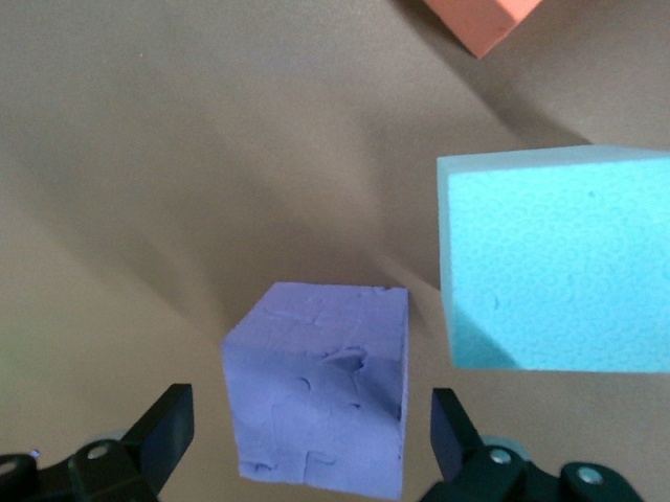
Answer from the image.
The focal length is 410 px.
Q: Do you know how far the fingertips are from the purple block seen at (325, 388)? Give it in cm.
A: It's 3.5 cm.
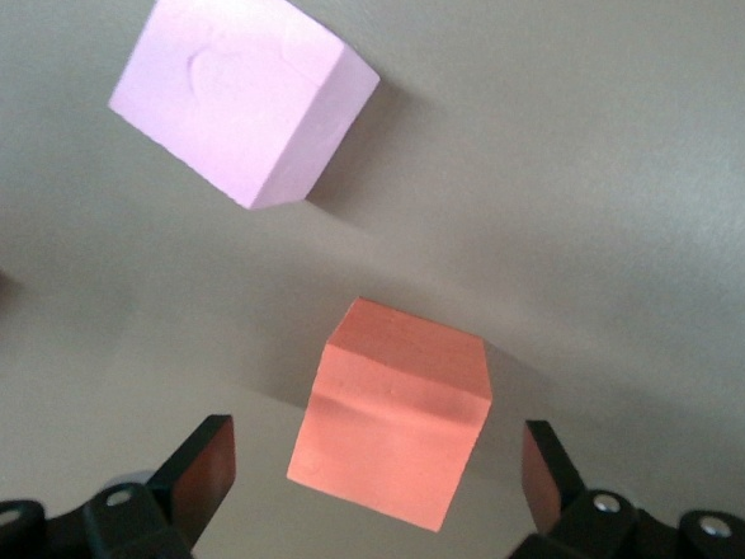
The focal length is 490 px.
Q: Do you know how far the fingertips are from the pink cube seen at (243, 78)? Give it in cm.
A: It's 12.8 cm.
